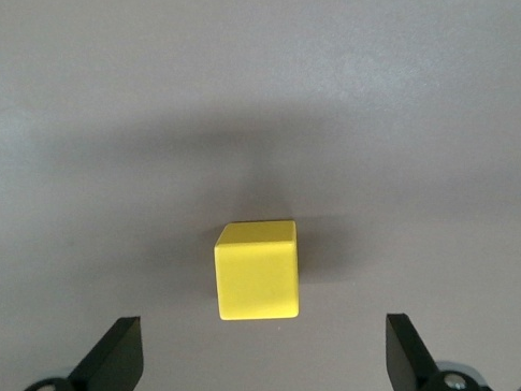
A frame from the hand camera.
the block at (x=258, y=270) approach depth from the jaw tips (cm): 8.9
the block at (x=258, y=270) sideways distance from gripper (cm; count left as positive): 0.9
